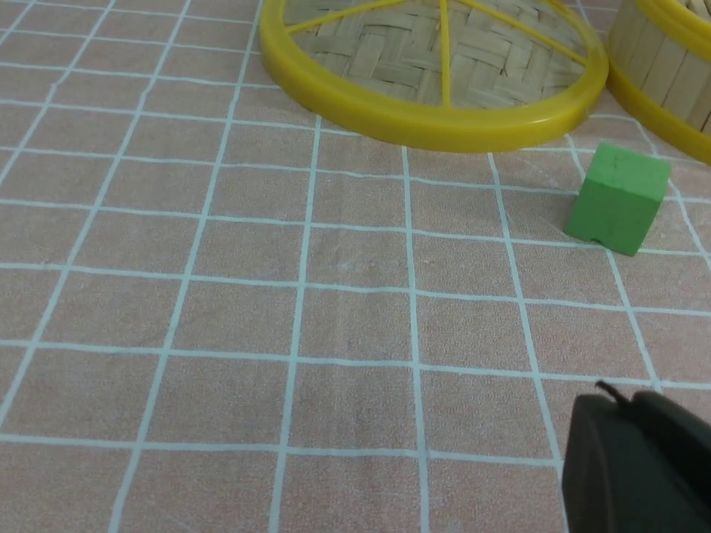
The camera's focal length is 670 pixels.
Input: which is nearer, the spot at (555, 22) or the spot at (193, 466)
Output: The spot at (193, 466)
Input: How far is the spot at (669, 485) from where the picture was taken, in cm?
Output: 8.8 centimetres
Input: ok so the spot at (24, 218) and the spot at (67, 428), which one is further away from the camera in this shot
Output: The spot at (24, 218)
